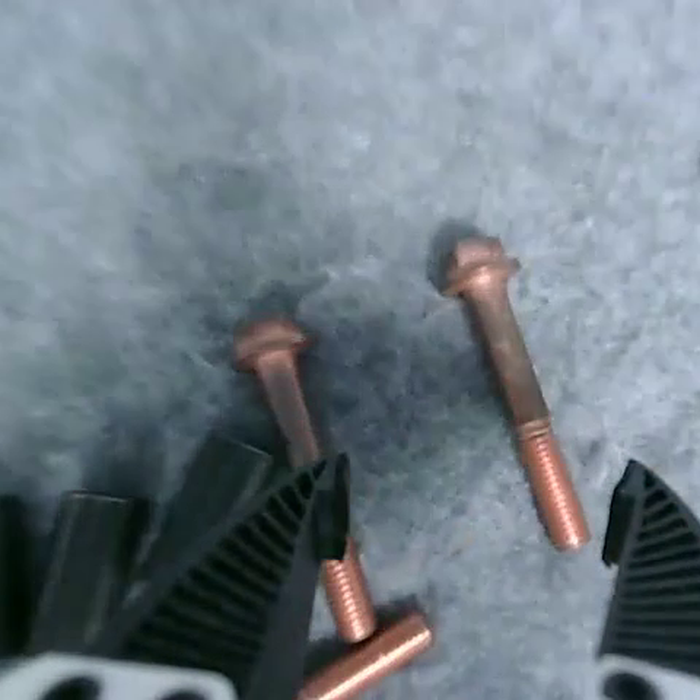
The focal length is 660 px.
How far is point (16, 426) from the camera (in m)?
0.156
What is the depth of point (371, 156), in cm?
17.6
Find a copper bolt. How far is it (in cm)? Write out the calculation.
Pixel: (480, 270)
Edges: (471, 238), (549, 539)
Apparent span = √((549 − 471)² + (539 − 238)²) = 311 px
Real span ≈ 7.2 cm
Distance from the camera = focal length × real span ÷ apparent span = 660 × 7.2 ÷ 311 = 15.3 cm
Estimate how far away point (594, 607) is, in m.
0.148
